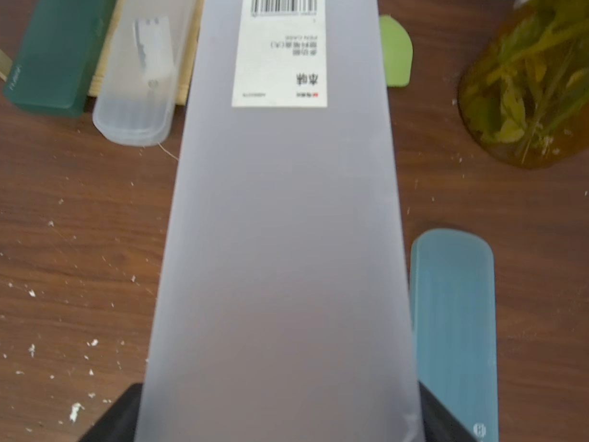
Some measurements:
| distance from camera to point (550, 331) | 0.346 m |
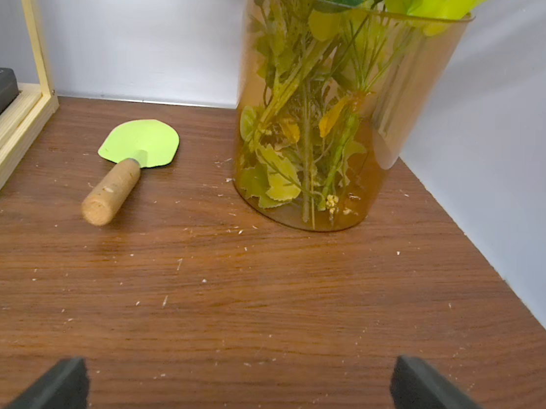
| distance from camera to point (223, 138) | 0.408 m |
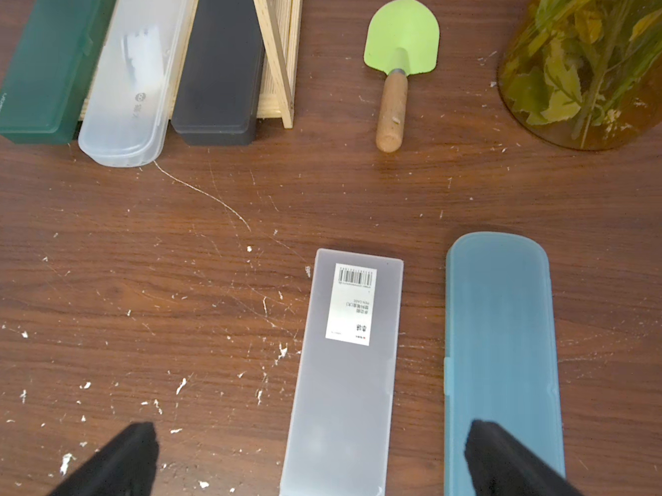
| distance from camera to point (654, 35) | 0.246 m |
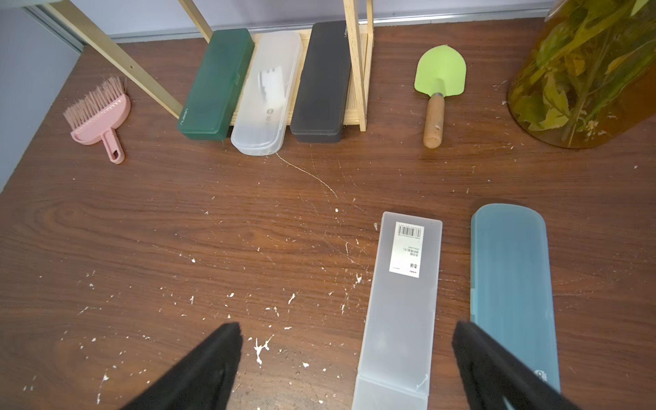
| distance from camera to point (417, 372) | 0.235 m |
